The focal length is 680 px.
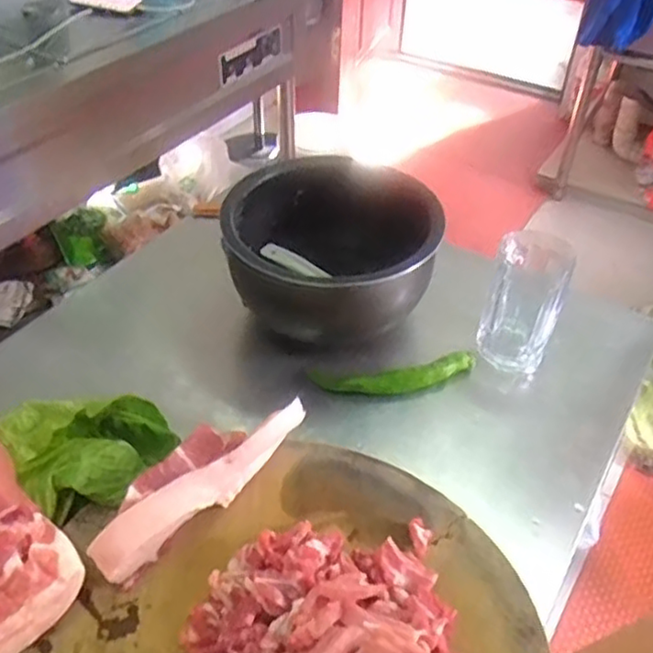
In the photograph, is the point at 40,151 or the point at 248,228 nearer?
the point at 248,228

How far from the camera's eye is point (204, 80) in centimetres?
207.2

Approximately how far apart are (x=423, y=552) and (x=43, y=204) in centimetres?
227.2

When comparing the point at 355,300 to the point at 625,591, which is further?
the point at 625,591

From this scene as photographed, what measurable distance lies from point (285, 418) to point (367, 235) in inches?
11.61

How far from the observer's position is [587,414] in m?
0.69

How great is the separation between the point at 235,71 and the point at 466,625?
1.41 m

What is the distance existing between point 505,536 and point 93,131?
179.8 centimetres

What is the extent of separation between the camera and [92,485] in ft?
1.75

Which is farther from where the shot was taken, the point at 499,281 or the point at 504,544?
the point at 504,544

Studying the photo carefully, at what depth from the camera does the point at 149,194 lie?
196.3 centimetres

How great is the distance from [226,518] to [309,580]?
0.10 m

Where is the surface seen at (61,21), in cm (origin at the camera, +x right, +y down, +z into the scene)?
(-57.9, -66.8, 149.3)

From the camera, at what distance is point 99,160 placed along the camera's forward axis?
2324 millimetres

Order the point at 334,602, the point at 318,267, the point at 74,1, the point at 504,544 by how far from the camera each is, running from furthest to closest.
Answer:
the point at 74,1
the point at 504,544
the point at 318,267
the point at 334,602

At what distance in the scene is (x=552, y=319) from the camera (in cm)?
70.0

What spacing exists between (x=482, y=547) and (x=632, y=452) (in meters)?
1.26

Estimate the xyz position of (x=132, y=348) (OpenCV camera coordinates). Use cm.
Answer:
(-20.9, 2.4, 73.4)

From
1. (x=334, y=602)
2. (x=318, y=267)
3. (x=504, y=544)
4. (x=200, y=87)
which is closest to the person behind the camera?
(x=334, y=602)

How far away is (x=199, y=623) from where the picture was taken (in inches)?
19.16

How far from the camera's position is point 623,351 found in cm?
73.4

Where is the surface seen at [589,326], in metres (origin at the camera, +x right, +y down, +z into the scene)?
(0.289, 0.001, 0.749)

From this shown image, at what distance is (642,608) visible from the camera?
1.40m
